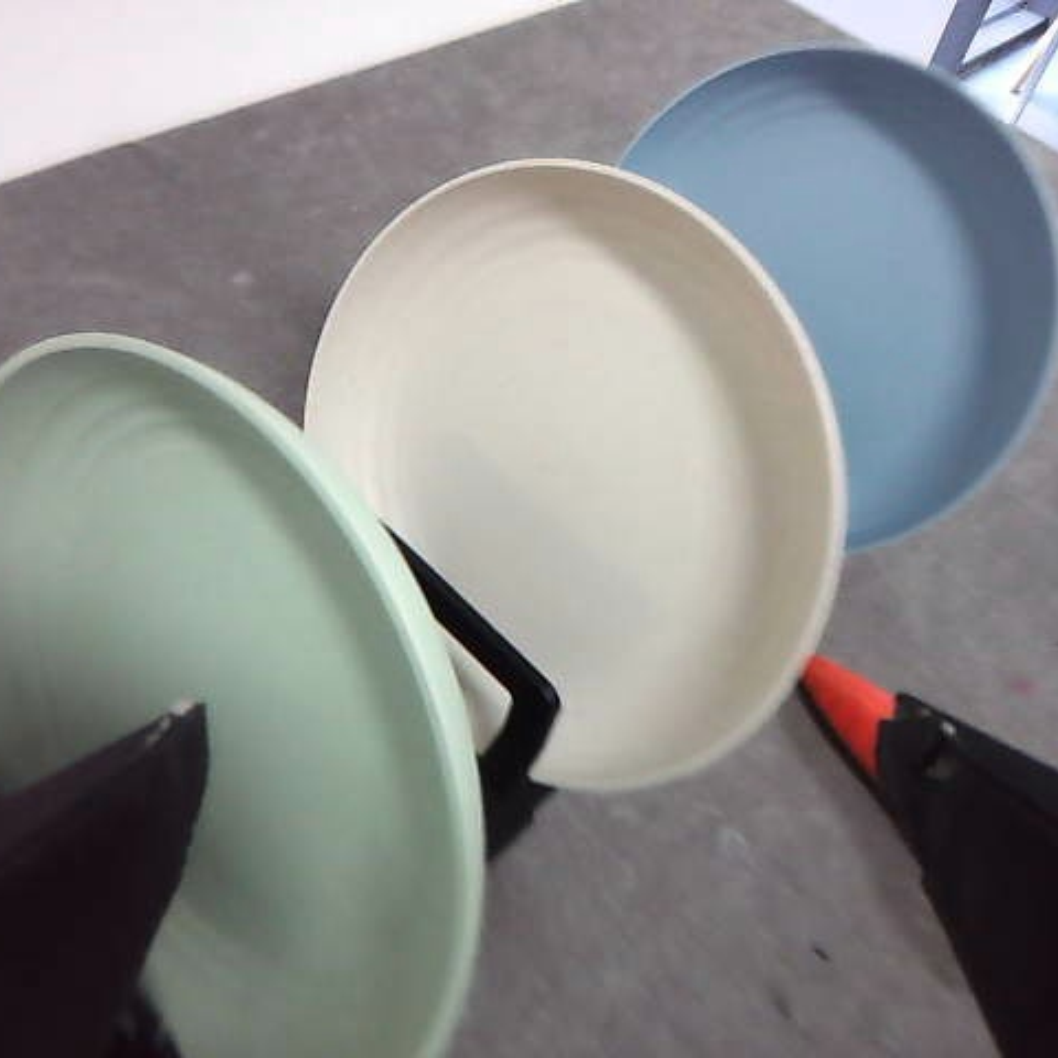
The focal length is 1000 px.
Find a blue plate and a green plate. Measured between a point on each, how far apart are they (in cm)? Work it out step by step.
Blue plate: pixel (889, 203), depth ~ 39.8 cm
Green plate: pixel (148, 541), depth ~ 26.7 cm
Gap in the image plane ~ 27.5 cm
Depth gap = 39.8 - 26.7 = 13.1 cm
Total distance = sqrt(gap in the image plane**2 + depth gap**2) = sqrt(27.5**2 + 13.1**2) = 30.5 cm
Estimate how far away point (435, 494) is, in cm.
36.3
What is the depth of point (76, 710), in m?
0.291
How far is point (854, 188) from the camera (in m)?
0.403
